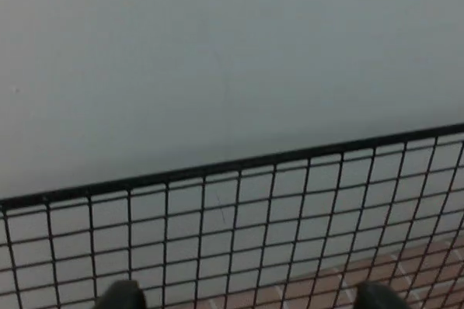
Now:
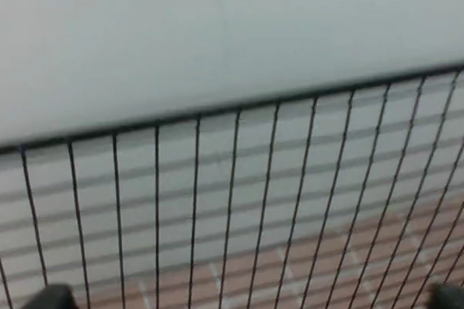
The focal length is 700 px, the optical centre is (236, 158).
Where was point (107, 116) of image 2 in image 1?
[120, 172]
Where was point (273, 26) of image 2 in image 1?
[274, 92]
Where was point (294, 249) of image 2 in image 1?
[292, 287]
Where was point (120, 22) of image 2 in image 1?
[138, 90]
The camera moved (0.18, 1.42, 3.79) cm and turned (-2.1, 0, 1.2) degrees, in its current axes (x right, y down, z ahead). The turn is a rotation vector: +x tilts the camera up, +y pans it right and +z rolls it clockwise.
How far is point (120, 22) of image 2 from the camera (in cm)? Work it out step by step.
In image 1: (138, 90)
Lens distortion: small
Without the rotation = (138, 90) rotated by (2.1, 0, -1.2) degrees = (136, 66)
Disparity in y = 66 − 22 = 44 px
Pixels from centre = 66 − 158 = -92 px
Depth = (focal length × move down − pixels from centre × move ahead) ÷ disparity = (700 × 1.42 − (-92) × 3.79) ÷ 44 = (994 − (-348.68)) ÷ 44 = 1342.68 ÷ 44 = 30.5 cm
